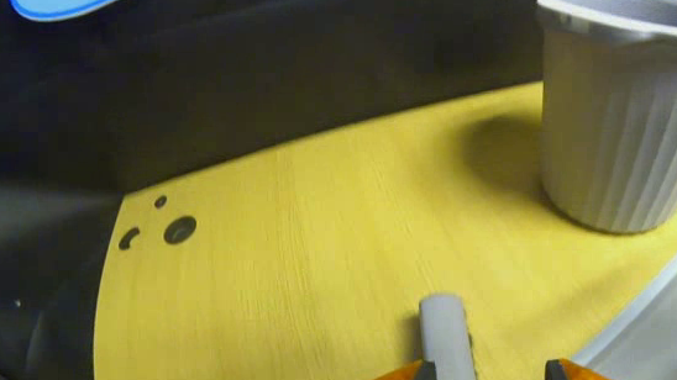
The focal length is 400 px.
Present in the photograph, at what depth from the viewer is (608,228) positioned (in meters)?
0.320

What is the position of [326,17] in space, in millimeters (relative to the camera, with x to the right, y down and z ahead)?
(-29, -222, 423)

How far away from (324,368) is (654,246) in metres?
0.343

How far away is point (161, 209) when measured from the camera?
21.15 inches

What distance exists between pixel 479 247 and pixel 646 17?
34.5 cm

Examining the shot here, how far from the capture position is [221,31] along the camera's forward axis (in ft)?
1.354

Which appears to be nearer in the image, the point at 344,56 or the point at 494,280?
the point at 494,280

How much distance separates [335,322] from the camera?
34.1 centimetres

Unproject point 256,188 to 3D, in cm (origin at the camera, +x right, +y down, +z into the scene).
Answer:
(-11.2, -0.3, 52.5)

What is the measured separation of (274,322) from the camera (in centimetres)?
35.8

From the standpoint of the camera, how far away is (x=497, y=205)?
0.399 metres

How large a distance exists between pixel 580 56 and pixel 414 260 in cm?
25.8

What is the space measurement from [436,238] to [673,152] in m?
0.246

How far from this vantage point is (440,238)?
1.262 feet

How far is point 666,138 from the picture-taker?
22.7 centimetres

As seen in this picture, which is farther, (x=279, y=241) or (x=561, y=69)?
(x=279, y=241)

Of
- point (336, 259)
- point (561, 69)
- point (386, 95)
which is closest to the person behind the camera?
point (561, 69)

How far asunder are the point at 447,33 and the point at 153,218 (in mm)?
490

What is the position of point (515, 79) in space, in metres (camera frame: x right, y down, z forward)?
(0.263, -0.199, 0.544)

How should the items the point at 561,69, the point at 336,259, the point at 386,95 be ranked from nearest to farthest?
1. the point at 561,69
2. the point at 336,259
3. the point at 386,95

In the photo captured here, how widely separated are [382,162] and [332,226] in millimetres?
125

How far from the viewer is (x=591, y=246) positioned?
321 mm

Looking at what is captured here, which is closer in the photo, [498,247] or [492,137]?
[498,247]
